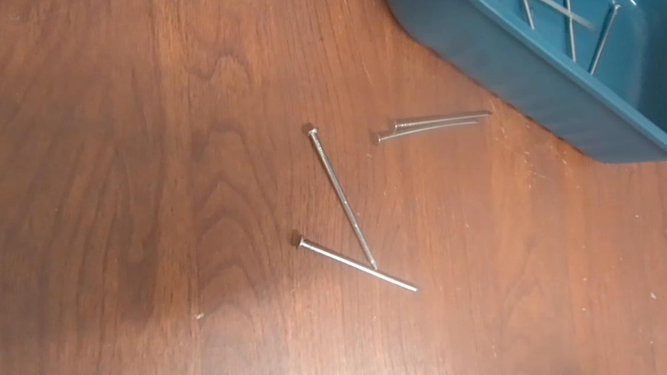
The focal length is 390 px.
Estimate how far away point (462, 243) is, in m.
0.231
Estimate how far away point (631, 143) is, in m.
0.236
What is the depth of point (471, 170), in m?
0.238
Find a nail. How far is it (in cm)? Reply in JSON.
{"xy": [311, 131], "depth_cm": 19.6}
